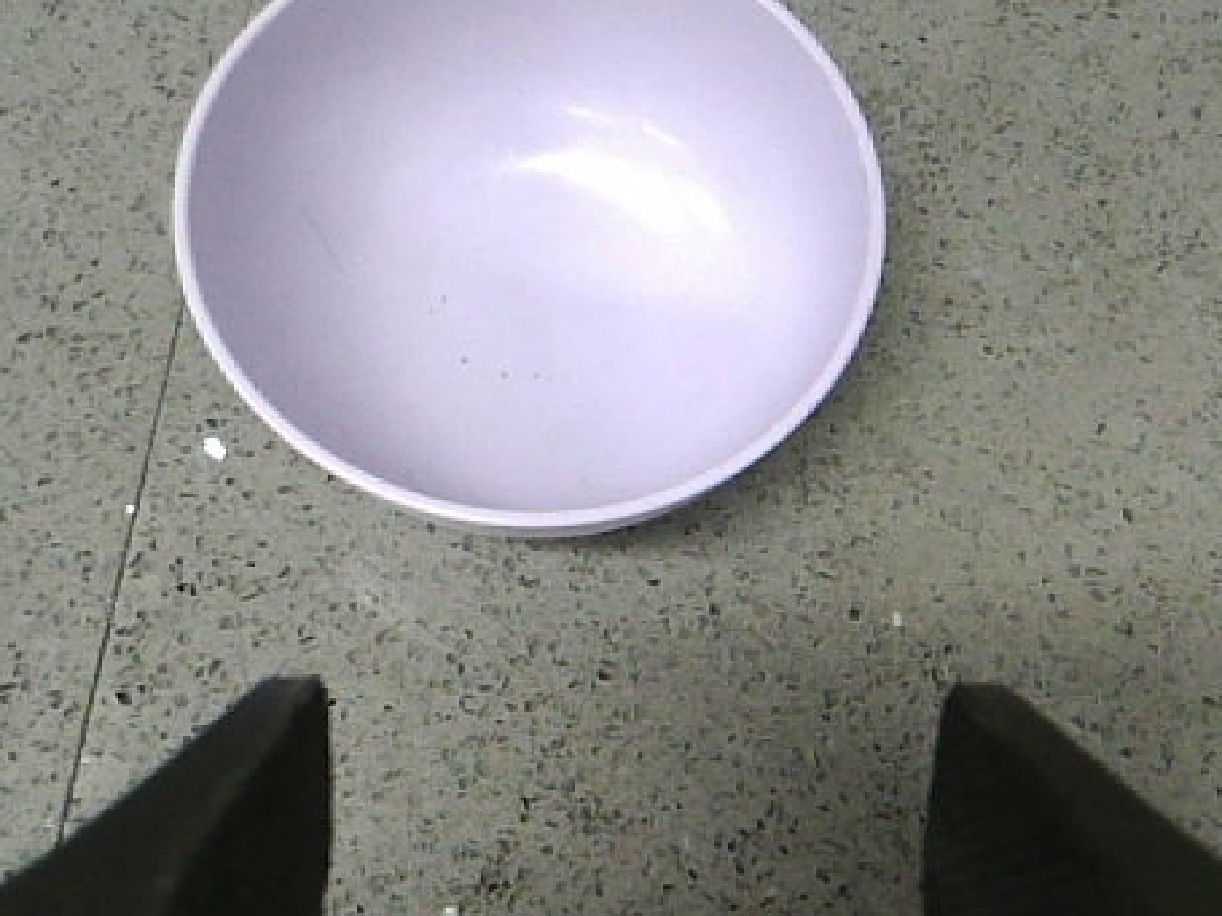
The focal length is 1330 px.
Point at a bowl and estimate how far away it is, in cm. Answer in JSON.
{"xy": [530, 208], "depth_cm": 30.2}
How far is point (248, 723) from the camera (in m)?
0.104
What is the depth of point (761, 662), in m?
0.279
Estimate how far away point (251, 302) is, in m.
0.253
